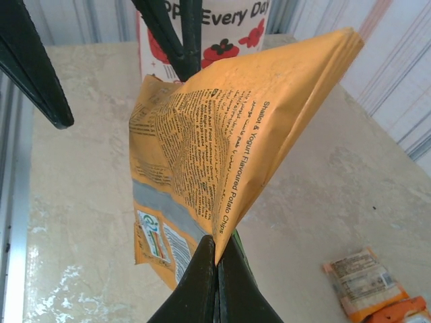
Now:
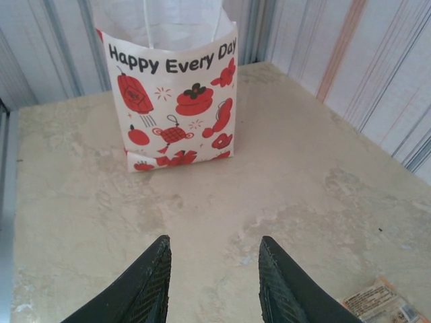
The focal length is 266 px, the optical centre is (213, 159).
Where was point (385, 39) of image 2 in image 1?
[416, 23]
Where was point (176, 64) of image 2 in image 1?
[210, 15]
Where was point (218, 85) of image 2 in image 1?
[245, 44]
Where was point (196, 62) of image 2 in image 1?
[229, 16]
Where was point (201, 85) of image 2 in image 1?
[229, 42]
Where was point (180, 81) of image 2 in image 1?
[210, 34]
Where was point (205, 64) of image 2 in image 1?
[237, 20]
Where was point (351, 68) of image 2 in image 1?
[374, 50]
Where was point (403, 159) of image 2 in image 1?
[408, 147]
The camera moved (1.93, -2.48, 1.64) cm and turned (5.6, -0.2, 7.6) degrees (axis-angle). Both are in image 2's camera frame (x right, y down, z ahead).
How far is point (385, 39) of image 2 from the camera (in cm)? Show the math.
Same point in image 1: (416, 23)
Lens distortion: small
Without the rotation = (416, 23) rotated by (-5.6, 0.2, -7.6) degrees = (391, 30)
Disparity in y = 30 - 39 = -9 px, too small to triangulate
Depth by eye ≈ 50.8 cm
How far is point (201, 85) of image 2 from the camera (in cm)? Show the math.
Same point in image 1: (229, 42)
Lens distortion: small
Without the rotation = (229, 42) rotated by (-5.6, 0.2, -7.6) degrees = (216, 71)
Disparity in x = 216 - 201 = 15 px
Pixels from centre = 216 - 213 = 3 px
Depth = (focal length * move right - pixels from centre * move ahead) / disparity = (266 * 1.93 - 3 * 1.64) / 15 = (513.38 - 4.92) / 15 = 508.46 / 15 = 33.9 cm
